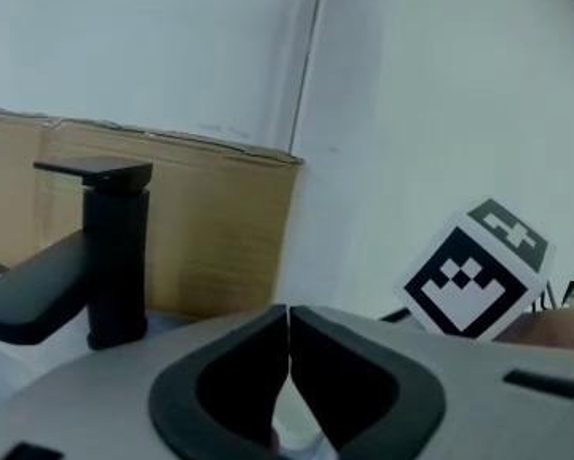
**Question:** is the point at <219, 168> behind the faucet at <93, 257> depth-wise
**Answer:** yes

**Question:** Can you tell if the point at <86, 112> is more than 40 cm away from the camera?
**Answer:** no

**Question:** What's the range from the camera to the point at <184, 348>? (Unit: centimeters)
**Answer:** It's 7.3 cm away.

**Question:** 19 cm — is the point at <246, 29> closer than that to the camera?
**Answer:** no

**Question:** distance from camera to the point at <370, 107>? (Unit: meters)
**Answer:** It's 0.271 m away.

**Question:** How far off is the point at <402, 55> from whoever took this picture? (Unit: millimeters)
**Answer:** Somewhere near 458 mm.

